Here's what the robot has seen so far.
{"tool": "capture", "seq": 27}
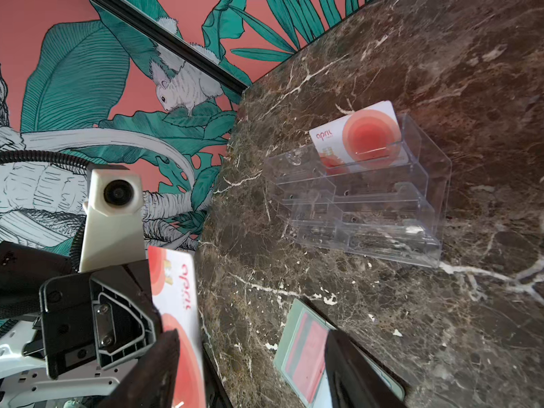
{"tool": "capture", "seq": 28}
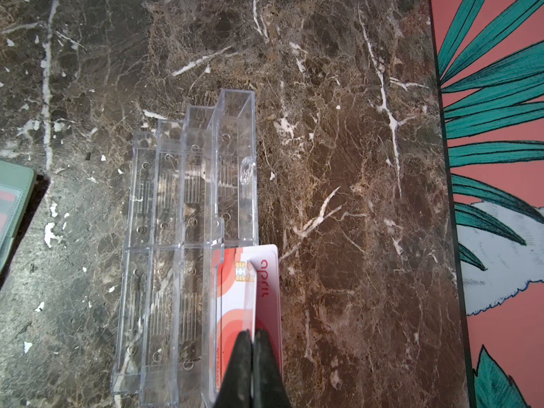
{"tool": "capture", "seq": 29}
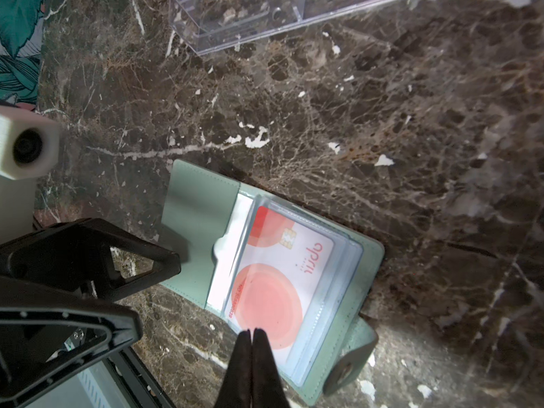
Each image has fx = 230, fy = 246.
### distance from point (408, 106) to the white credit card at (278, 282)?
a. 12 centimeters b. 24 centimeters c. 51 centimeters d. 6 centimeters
a

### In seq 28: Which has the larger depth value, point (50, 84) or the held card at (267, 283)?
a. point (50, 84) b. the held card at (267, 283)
a

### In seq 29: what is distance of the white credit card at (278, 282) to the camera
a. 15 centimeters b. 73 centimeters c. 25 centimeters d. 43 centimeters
a

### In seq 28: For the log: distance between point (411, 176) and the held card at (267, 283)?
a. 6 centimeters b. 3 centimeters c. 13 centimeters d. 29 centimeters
d

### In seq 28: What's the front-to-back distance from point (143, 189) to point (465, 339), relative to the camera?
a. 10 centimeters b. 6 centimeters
a

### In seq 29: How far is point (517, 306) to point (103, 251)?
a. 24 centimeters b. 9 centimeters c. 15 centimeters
a

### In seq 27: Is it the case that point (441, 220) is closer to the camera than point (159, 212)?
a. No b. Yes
b

